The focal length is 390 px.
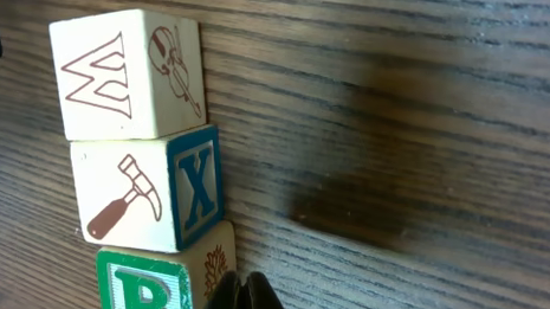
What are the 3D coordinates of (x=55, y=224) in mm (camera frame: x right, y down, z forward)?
(-88, 28, 145)

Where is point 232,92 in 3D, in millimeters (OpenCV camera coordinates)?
(-13, -18, 113)

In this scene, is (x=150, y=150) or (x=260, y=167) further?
(x=260, y=167)

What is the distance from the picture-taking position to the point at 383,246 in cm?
11.0

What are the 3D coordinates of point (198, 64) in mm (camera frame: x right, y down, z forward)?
(-22, -26, 109)

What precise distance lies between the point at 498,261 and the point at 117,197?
98mm

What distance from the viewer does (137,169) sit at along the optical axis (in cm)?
9.2

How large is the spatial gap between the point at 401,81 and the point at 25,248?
0.16 meters

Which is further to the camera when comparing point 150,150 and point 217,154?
point 217,154

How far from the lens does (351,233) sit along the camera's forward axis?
11.2 cm

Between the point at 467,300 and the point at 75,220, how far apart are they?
13.4 cm

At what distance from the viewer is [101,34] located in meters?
0.09

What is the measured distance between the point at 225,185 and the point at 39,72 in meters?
0.08

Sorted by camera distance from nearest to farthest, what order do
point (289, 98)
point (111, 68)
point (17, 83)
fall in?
point (111, 68), point (289, 98), point (17, 83)

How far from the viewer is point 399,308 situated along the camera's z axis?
11.2 cm

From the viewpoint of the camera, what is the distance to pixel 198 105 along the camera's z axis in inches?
4.30

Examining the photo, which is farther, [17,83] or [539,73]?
[17,83]

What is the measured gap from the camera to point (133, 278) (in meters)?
0.10

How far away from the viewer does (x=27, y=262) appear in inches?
6.09

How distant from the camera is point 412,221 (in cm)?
10.6

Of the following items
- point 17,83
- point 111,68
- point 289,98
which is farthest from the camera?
point 17,83
